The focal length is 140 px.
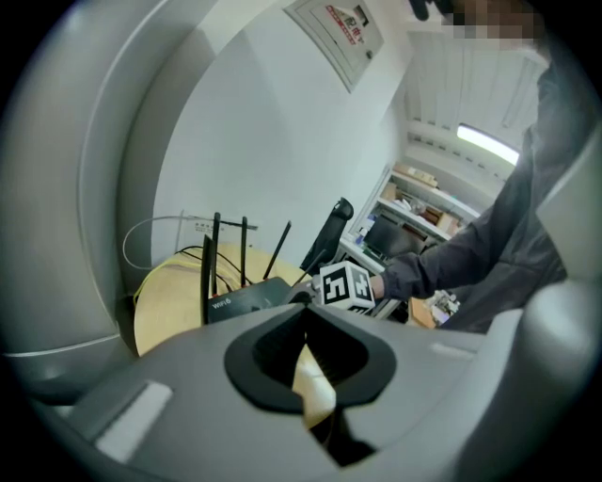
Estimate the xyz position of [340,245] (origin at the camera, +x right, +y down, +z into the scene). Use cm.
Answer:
(43.3, 6.0, 156.7)

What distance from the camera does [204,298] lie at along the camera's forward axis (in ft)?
0.56

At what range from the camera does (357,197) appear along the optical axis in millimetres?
1526

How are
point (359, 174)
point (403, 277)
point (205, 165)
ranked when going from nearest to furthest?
1. point (403, 277)
2. point (205, 165)
3. point (359, 174)

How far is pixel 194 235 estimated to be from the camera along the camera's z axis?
1.425 feet

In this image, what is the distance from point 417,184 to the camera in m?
1.40

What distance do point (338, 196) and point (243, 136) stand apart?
2.246 feet

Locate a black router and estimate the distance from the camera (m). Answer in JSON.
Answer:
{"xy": [247, 298], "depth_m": 0.300}

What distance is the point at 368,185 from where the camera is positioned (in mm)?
1562

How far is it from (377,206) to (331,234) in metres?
1.26

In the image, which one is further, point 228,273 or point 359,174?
point 359,174

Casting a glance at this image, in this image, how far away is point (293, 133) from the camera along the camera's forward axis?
47.5 centimetres

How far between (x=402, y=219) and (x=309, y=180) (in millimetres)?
2172

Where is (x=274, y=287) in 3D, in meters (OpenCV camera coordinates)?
(-0.079, 0.133, 0.380)

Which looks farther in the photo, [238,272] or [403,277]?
[238,272]

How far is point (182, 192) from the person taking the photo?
0.35 metres

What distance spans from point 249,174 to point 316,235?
2.086 ft

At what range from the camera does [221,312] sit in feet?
0.77
